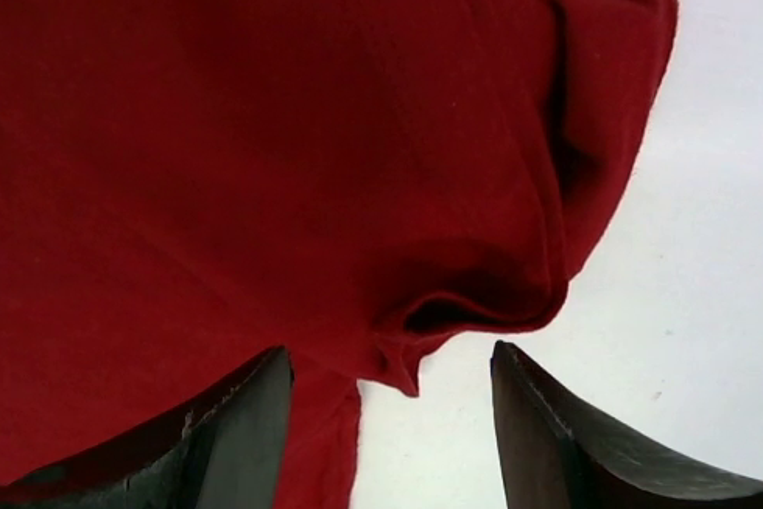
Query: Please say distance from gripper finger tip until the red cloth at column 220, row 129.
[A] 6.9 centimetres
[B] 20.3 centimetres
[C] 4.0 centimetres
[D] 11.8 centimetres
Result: [A] 6.9 centimetres
